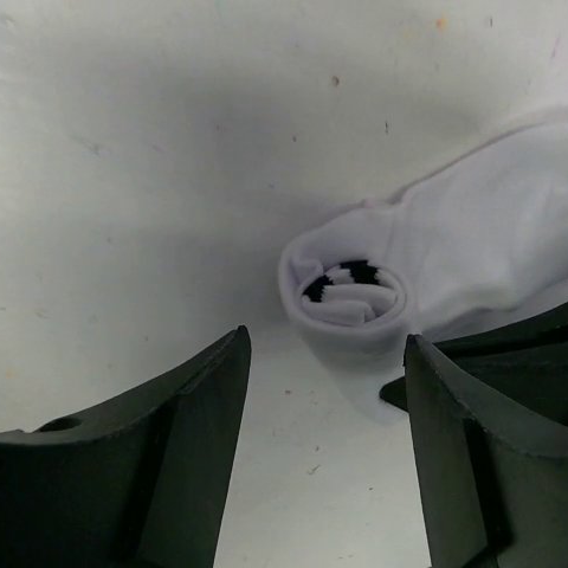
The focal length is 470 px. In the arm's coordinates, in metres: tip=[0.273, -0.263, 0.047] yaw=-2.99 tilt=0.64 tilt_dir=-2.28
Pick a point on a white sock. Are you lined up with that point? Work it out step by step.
White sock: pixel (544, 204)
Spot straight below the gripper: (288, 299)
Gap right in the image ≈ 0.128 m
Gap up in the image ≈ 0.019 m
Image right, in the arm's axes = (cos(yaw), sin(yaw)) = (cos(-2.99), sin(-2.99)) = (-0.989, -0.151)
Image up, in the arm's axes = (-sin(yaw), cos(yaw)) = (0.151, -0.989)
Move = gap right * image right + gap up * image up = 0.128 * (-0.989, -0.151) + 0.019 * (0.151, -0.989) = (-0.124, -0.038) m
Target = tip + move = (0.273, -0.263) + (-0.124, -0.038) = (0.149, -0.301) m
Distance to move = sqrt((-0.124)^2 + (-0.038)^2) = 0.130 m
Lined up (within 0.02 m)? 0.130 >= 0.02, so no
